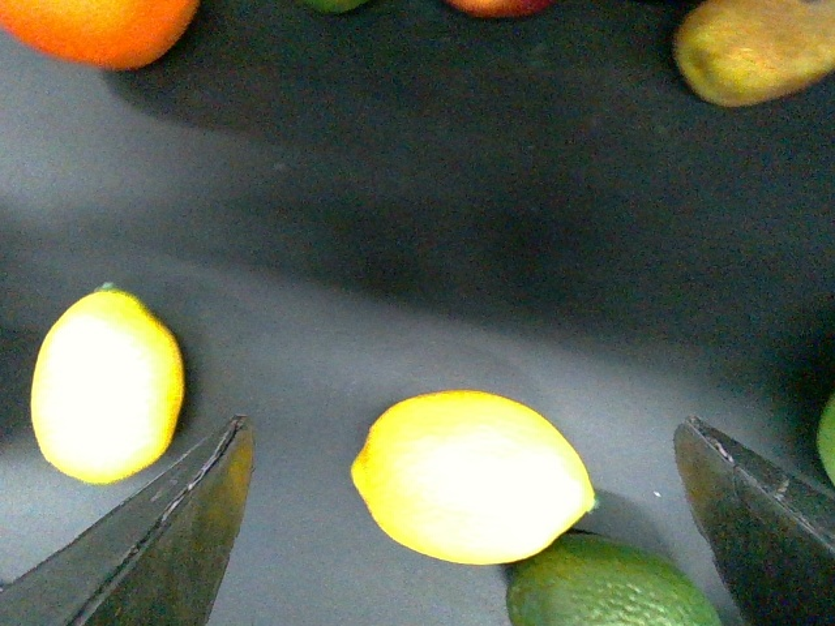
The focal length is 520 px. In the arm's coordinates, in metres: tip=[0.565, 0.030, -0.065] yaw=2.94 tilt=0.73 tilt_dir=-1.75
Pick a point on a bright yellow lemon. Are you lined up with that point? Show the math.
Bright yellow lemon: pixel (470, 476)
Spot straight below the gripper: (441, 431)
Offset right in the picture: about 0.010 m
Offset up in the picture: about -0.015 m
Picture right, in the arm's axes = (cos(yaw), sin(yaw)) = (cos(2.94), sin(2.94)) = (-0.980, 0.200)
Picture up, in the arm's axes = (-sin(yaw), cos(yaw)) = (-0.200, -0.980)
Move = offset right * picture right + offset up * picture up = 0.010 * (-0.980, 0.200) + (-0.015) * (-0.200, -0.980) = (-0.007, 0.017) m
Target = tip + move = (0.565, 0.030) + (-0.007, 0.017) = (0.558, 0.047) m
Length of the move = sqrt((-0.007)^2 + 0.017^2) = 0.018 m
Lined up (within 0.02 m)? 0.018 < 0.02, so yes
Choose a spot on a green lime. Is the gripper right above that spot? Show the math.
Green lime: pixel (607, 588)
Spot straight below the gripper: (441, 431)
Offset right in the picture: about 0.063 m
Offset up in the picture: about -0.057 m
Picture right, in the arm's axes = (cos(yaw), sin(yaw)) = (cos(2.94), sin(2.94)) = (-0.980, 0.200)
Picture up, in the arm's axes = (-sin(yaw), cos(yaw)) = (-0.200, -0.980)
Move = offset right * picture right + offset up * picture up = 0.063 * (-0.980, 0.200) + (-0.057) * (-0.200, -0.980) = (-0.050, 0.068) m
Target = tip + move = (0.565, 0.030) + (-0.050, 0.068) = (0.515, 0.098) m
Length of the move = sqrt((-0.050)^2 + 0.068^2) = 0.084 m
Lined up (within 0.02 m)? 0.084 >= 0.02, so no
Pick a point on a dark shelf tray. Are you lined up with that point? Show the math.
Dark shelf tray: pixel (431, 249)
Spot straight below the gripper: (441, 431)
Offset right in the picture: about -0.004 m
Offset up in the picture: about 0.085 m
Picture right, in the arm's axes = (cos(yaw), sin(yaw)) = (cos(2.94), sin(2.94)) = (-0.980, 0.200)
Picture up, in the arm's axes = (-sin(yaw), cos(yaw)) = (-0.200, -0.980)
Move = offset right * picture right + offset up * picture up = -0.004 * (-0.980, 0.200) + 0.085 * (-0.200, -0.980) = (-0.013, -0.084) m
Target = tip + move = (0.565, 0.030) + (-0.013, -0.084) = (0.552, -0.054) m
Length of the move = sqrt((-0.013)^2 + (-0.084)^2) = 0.085 m
Lined up (within 0.02 m)? 0.085 >= 0.02, so no
